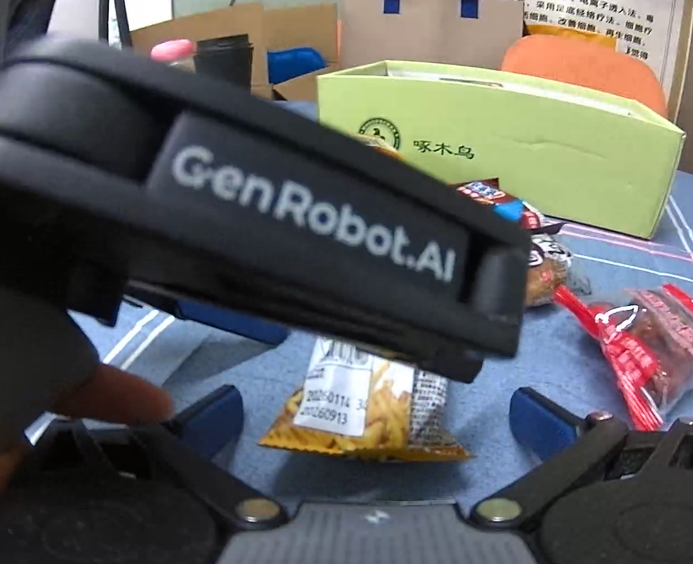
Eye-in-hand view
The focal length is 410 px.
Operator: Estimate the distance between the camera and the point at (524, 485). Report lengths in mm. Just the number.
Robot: 60
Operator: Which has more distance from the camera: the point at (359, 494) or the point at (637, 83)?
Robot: point at (637, 83)
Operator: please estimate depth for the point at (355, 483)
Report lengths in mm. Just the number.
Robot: 127
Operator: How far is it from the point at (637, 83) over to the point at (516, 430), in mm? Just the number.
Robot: 802
